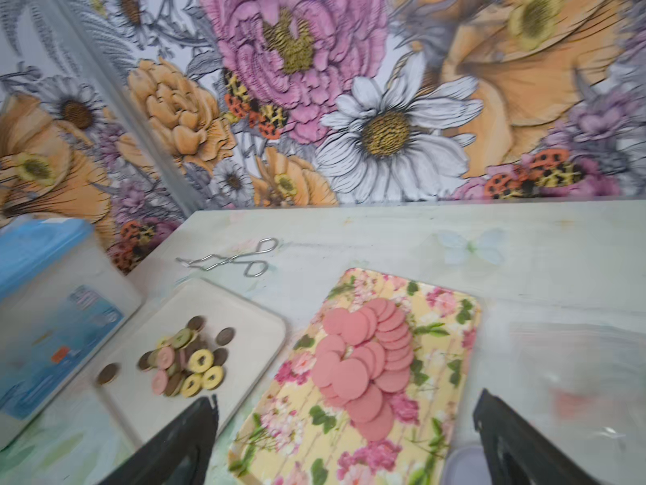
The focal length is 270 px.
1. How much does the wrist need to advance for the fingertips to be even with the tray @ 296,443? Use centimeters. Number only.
11.8
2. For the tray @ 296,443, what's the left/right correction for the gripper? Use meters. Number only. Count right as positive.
-0.058
